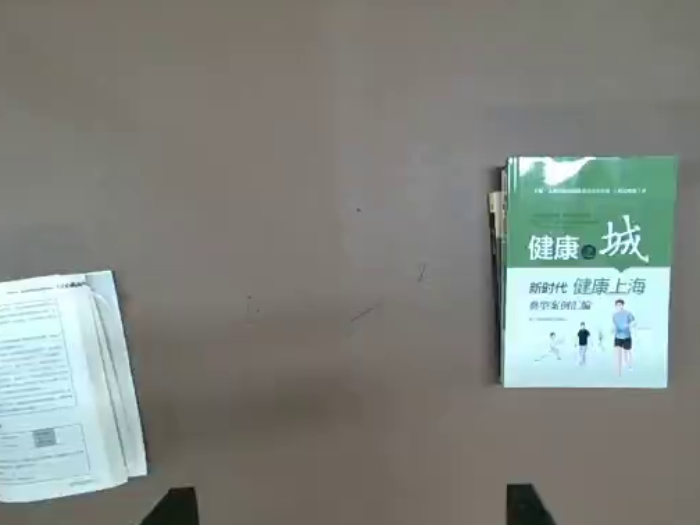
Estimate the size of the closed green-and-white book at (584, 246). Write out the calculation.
Real size ≈ 24.0 cm
Edges: (584, 157), (584, 386)
Size in the image = 386 - 157 = 229 px
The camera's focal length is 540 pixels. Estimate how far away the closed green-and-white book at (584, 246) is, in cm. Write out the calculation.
Distance from the camera = focal length · real size / size in the image = 540 · 24.0 / 229 = 56.6 cm
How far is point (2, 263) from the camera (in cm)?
59.9
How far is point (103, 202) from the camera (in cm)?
59.1
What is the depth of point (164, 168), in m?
0.59
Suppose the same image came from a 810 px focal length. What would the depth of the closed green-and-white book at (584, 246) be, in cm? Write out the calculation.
Distance from the camera = focal length · real size / size in the image = 810 · 24.0 / 229 = 84.9 cm
